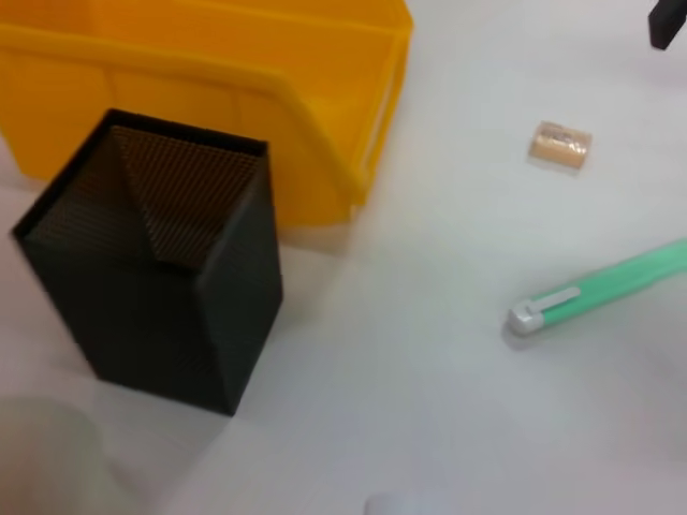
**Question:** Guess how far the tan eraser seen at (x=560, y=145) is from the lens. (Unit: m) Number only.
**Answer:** 0.405

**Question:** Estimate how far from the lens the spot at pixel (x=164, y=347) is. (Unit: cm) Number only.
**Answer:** 26.8

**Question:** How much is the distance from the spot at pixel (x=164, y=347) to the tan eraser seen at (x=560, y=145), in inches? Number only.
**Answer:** 10.7

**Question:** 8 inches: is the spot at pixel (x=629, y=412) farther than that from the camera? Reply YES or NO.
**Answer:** YES

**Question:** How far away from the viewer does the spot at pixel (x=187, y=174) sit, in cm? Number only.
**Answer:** 28.8

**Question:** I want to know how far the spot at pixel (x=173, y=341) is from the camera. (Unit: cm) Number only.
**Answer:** 26.1

